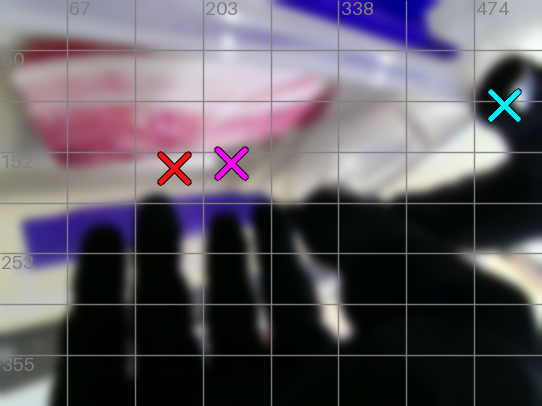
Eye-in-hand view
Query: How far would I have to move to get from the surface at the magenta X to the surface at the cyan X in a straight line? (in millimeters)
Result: Roughly 154 millimeters
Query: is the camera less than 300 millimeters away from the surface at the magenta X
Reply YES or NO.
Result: YES
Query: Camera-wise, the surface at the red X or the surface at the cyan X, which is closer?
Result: The surface at the cyan X
